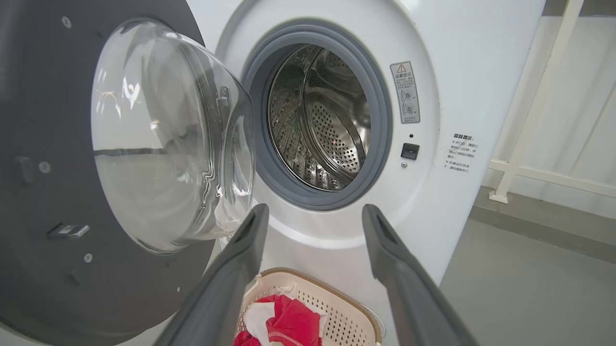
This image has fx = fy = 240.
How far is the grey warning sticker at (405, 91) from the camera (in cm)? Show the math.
Real span ≈ 8.3 cm
Edges: (400, 62), (412, 123)
Span in the image = √((412 - 400)² + (123 - 62)²) = 62 px
Depth = focal length × real span / span in the image = 240 × 8.3 / 62 = 32.1 cm
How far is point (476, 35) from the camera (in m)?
0.249
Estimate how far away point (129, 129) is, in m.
0.208
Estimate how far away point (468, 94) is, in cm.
27.3
